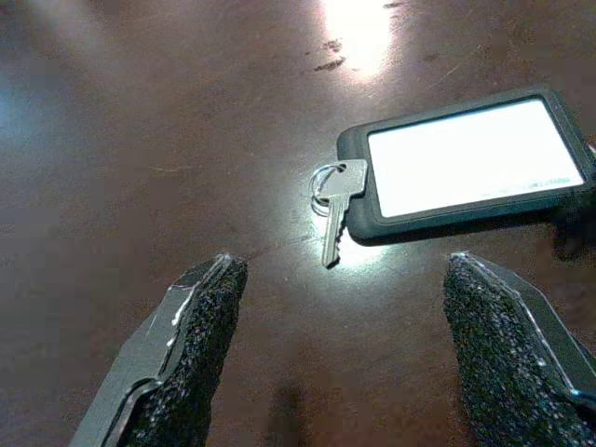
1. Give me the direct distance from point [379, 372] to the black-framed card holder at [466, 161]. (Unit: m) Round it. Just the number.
0.11
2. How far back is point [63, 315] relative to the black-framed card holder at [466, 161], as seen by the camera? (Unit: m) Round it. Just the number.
0.03
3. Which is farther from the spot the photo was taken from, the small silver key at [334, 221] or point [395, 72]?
point [395, 72]
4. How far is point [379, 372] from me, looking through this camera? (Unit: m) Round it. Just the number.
0.15
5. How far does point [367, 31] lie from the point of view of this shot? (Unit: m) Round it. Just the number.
0.26
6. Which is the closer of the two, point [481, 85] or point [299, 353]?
point [299, 353]
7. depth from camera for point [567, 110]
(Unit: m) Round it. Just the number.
0.18
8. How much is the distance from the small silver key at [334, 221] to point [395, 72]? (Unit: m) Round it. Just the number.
0.11
